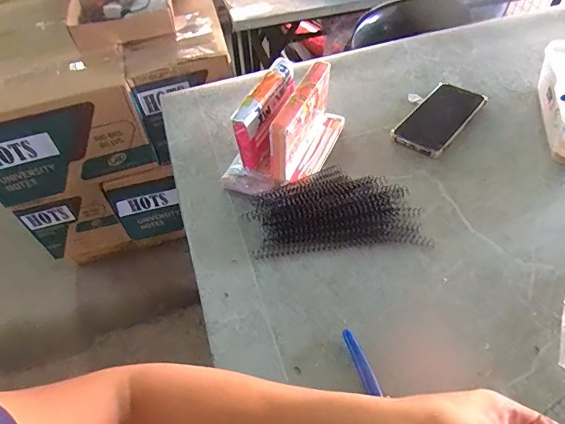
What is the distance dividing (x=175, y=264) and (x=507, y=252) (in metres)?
1.309

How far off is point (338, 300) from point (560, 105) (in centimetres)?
41.4

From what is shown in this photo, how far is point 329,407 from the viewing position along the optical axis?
275 millimetres

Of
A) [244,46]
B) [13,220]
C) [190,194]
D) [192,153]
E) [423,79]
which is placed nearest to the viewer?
[190,194]

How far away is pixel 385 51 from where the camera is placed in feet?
2.715

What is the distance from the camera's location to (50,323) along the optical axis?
1696mm

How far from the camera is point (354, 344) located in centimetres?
42.2

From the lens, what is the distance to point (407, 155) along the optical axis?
0.609m

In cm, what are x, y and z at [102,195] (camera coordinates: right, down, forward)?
(-59.9, -5.5, 136.1)

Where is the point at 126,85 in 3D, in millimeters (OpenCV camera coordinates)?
(-434, -352, 1142)

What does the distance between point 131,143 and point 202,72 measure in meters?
0.322

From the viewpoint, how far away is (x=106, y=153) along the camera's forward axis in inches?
49.18

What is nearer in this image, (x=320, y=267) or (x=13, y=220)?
(x=320, y=267)

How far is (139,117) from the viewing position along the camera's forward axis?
47.87 inches

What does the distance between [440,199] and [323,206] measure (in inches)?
6.50

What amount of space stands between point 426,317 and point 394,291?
0.144 feet

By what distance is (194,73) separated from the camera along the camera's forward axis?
1.147 m

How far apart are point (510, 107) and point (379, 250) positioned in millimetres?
382

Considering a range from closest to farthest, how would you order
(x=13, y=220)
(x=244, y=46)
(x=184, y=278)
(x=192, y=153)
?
(x=192, y=153) < (x=184, y=278) < (x=244, y=46) < (x=13, y=220)

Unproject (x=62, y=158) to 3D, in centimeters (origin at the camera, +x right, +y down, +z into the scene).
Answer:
(-66.9, -16.3, 124.6)

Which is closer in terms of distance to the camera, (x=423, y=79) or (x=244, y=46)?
(x=423, y=79)

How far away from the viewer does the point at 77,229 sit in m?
1.452

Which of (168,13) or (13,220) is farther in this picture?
(13,220)
